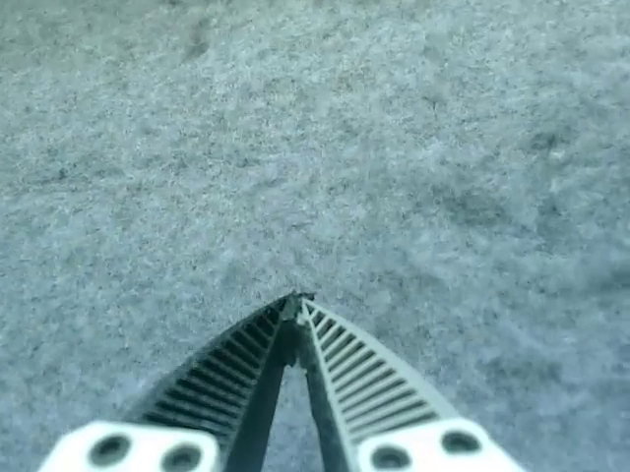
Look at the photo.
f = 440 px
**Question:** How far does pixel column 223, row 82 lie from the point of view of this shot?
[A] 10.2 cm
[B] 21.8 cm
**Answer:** B

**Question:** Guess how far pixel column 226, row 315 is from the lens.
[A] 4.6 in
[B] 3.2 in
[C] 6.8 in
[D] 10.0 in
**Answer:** C

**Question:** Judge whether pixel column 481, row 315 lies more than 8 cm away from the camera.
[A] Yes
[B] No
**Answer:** A

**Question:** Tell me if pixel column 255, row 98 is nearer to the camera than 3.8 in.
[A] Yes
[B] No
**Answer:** B

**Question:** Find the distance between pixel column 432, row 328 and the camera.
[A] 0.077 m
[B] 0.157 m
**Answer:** B

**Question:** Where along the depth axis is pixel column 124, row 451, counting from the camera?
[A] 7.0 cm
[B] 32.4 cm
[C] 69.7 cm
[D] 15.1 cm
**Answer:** A

